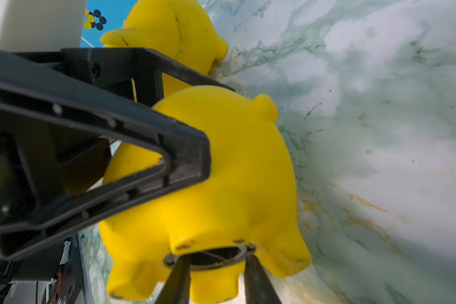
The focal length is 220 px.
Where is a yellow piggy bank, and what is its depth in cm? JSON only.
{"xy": [230, 215], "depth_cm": 8.2}
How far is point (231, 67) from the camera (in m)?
0.242
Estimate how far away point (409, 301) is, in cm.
9.4
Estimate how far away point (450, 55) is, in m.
0.115
